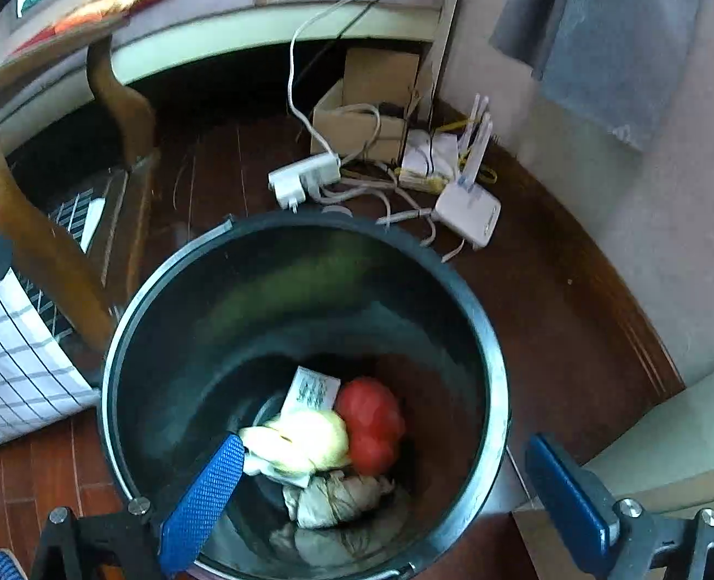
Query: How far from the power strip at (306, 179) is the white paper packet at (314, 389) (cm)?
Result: 39.2 cm
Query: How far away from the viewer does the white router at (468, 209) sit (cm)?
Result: 57.0 cm
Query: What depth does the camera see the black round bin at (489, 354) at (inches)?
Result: 7.0 in
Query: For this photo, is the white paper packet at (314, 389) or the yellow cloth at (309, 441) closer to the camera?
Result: the yellow cloth
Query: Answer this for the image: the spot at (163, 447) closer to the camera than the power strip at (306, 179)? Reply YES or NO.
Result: YES
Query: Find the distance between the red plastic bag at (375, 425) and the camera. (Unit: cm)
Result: 32.4 cm
